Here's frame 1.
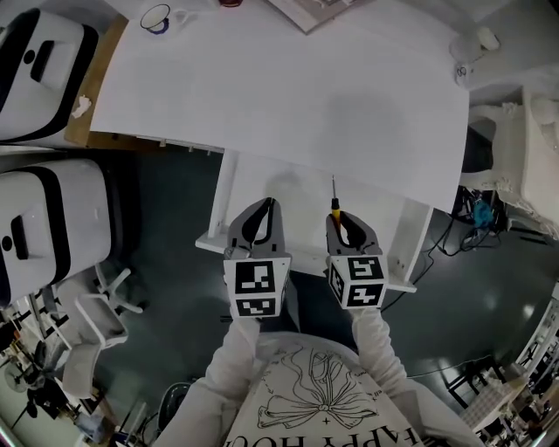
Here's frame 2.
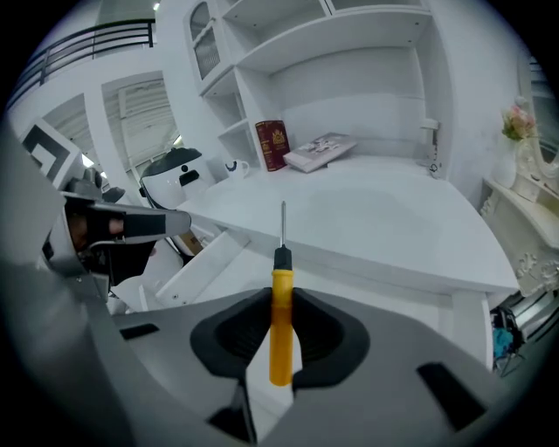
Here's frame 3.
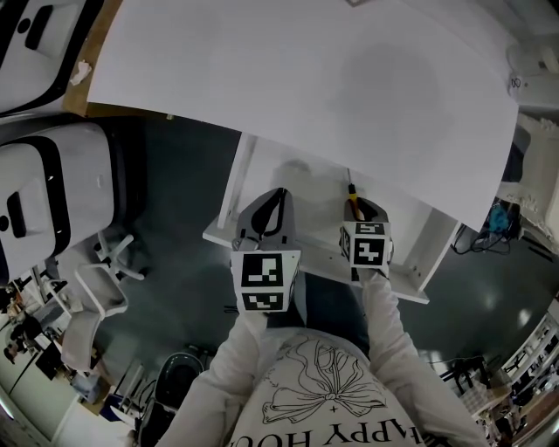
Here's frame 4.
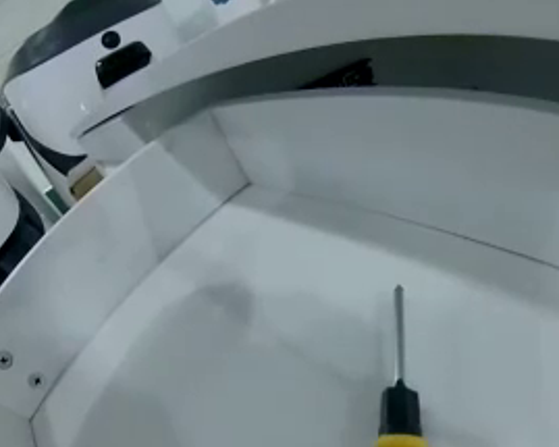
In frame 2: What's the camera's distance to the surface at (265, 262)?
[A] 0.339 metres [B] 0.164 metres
[A]
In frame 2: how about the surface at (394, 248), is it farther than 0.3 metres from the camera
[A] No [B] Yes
[A]
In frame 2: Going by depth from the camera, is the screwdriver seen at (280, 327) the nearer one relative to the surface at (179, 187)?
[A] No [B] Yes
[B]
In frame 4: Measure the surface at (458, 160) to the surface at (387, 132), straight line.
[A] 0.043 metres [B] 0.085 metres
[A]
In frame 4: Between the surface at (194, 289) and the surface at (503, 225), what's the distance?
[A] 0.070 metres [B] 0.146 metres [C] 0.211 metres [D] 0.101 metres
[C]
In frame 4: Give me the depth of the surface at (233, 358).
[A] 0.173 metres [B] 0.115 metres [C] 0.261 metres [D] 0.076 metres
[A]
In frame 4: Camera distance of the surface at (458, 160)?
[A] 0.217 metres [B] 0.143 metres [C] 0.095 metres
[B]
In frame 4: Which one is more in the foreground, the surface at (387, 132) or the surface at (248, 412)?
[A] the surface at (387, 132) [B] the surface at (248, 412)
[B]
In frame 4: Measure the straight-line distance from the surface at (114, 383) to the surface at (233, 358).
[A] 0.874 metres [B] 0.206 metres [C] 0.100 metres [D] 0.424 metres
[C]
